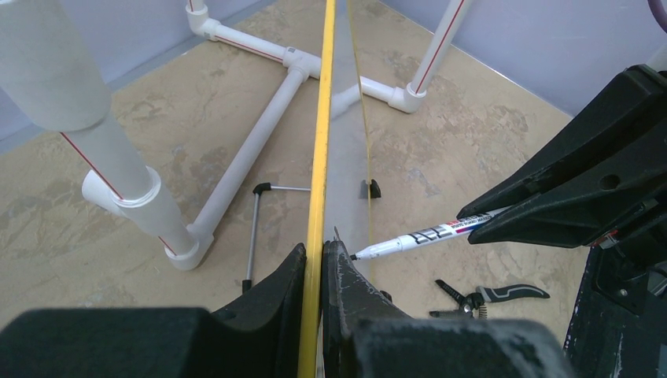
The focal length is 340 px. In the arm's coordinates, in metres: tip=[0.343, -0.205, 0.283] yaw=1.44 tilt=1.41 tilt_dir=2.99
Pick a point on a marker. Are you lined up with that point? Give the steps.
Marker: at (459, 227)
Spot straight below the gripper: (320, 247)
Gap right in the image ≈ 0.091 m
Gap up in the image ≈ 0.035 m
Image right, in the arm's axes = (cos(yaw), sin(yaw)) = (cos(1.44), sin(1.44)) = (0.130, 0.991)
Image up, in the arm's axes = (-sin(yaw), cos(yaw)) = (-0.991, 0.130)
Move = gap right × image right + gap up × image up = 0.091 × (0.130, 0.991) + 0.035 × (-0.991, 0.130) = (-0.023, 0.095) m
New position = tip + move = (0.343, -0.205) + (-0.023, 0.095) = (0.320, -0.110) m
Length of the move = √((-0.023)² + 0.095²) = 0.098 m
Lined up (within 0.02 m)? 0.098 ≥ 0.02, so no
